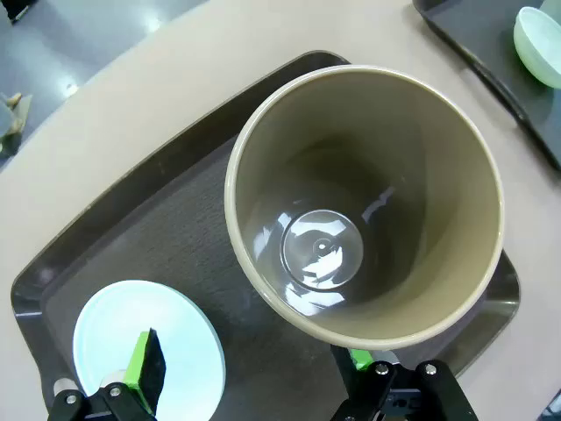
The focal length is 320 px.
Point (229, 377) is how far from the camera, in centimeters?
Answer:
23 cm
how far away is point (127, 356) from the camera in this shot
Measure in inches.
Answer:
8 in
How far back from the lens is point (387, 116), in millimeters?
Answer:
114 mm
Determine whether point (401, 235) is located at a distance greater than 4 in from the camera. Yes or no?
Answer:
yes
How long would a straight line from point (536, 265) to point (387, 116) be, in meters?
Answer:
0.26 m
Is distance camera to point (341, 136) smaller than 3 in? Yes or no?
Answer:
no
